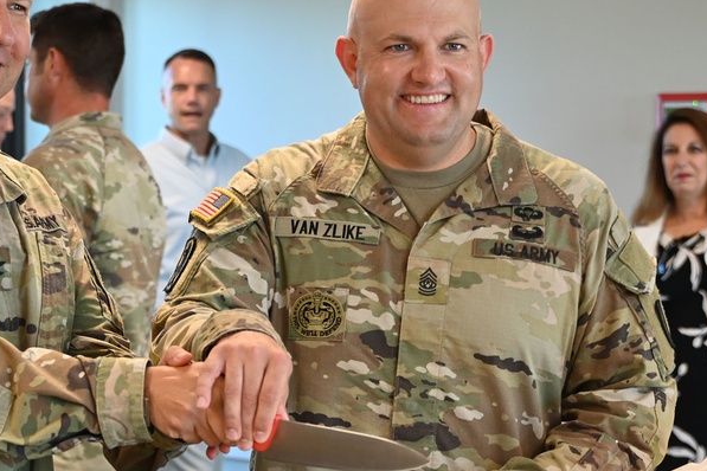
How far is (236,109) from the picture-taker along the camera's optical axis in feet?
22.1

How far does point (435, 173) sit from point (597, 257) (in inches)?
12.3

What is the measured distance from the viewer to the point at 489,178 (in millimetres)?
2559

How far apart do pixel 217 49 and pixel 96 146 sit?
269 centimetres

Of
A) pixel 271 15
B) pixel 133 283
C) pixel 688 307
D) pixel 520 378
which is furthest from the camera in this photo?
pixel 271 15

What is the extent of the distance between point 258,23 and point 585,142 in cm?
171

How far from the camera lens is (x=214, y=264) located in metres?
2.46

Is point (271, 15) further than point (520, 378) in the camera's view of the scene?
Yes

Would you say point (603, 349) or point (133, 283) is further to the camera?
point (133, 283)

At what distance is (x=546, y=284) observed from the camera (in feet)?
8.12

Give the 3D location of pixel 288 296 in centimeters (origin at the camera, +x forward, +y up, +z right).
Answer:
(253, -11, -11)

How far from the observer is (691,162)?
517 centimetres

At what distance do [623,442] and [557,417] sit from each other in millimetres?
145

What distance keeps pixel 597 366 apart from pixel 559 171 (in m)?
0.35

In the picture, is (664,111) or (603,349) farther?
(664,111)

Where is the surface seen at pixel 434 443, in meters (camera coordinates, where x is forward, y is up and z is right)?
(2.43, -0.35, 0.13)

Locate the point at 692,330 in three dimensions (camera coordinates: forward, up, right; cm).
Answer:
(499, -32, 114)

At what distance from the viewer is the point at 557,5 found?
5863 mm

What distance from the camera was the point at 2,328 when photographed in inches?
91.1

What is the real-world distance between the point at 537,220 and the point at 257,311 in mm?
505

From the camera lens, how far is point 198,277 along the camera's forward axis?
2.45 meters

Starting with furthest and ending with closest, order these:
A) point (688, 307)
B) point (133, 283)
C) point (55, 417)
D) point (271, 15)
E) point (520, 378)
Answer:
point (271, 15) > point (688, 307) > point (133, 283) > point (520, 378) > point (55, 417)

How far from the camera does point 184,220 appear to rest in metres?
6.06
